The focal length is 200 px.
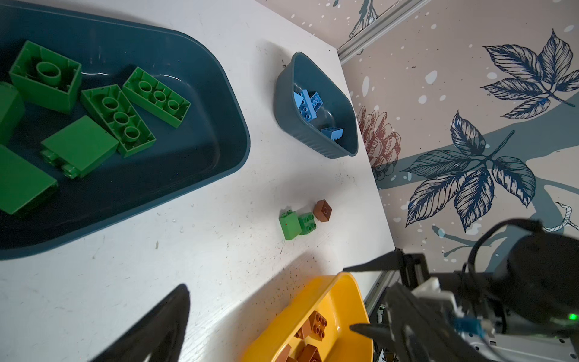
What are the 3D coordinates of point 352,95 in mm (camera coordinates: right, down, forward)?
(250, -294, 794)

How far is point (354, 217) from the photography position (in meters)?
0.558

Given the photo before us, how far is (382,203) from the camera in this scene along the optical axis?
780 mm

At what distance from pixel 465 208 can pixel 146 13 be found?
0.852 m

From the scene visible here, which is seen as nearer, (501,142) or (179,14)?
(179,14)

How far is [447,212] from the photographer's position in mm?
643

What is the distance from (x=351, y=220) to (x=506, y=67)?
528 millimetres

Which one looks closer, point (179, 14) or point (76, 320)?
point (76, 320)

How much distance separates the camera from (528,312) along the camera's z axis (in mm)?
172

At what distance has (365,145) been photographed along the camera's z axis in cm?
79.1

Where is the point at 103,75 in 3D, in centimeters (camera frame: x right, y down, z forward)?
(-20.3, -10.3, 22.4)

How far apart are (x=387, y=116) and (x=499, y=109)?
0.279 metres

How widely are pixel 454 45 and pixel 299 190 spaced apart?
597 millimetres

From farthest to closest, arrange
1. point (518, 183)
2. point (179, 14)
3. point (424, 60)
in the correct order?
point (424, 60), point (518, 183), point (179, 14)

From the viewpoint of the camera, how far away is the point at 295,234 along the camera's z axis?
36.2 centimetres

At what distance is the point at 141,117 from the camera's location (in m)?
0.244

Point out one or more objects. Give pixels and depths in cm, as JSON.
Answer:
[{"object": "table", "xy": [219, 250], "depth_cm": 27.6}]

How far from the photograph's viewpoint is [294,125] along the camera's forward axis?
39.5 cm
